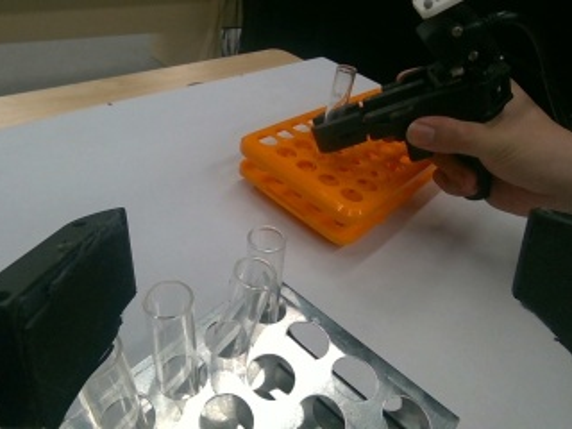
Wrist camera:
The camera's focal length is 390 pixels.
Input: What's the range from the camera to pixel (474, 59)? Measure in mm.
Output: 254 mm
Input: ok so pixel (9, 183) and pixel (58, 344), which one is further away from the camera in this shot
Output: pixel (9, 183)
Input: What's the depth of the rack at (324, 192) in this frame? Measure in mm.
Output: 289 mm
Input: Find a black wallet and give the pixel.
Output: black wallet not visible
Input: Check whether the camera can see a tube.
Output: yep
